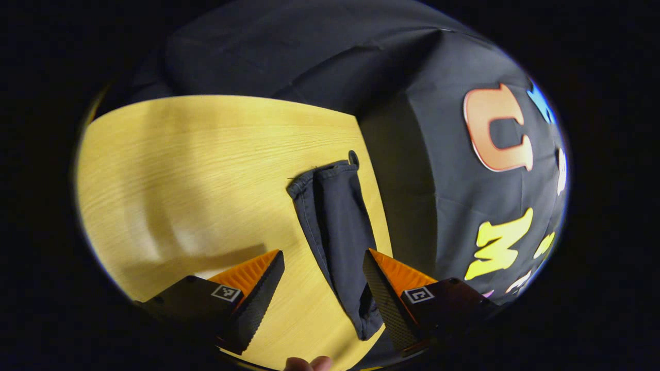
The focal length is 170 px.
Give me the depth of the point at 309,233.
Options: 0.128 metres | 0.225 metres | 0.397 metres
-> 0.225 metres
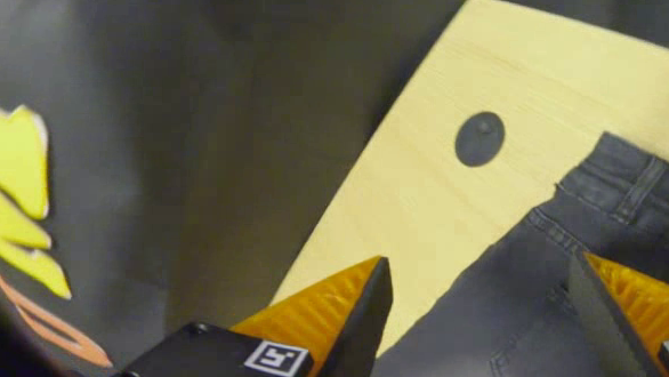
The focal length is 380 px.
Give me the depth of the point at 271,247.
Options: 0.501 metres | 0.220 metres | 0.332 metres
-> 0.501 metres
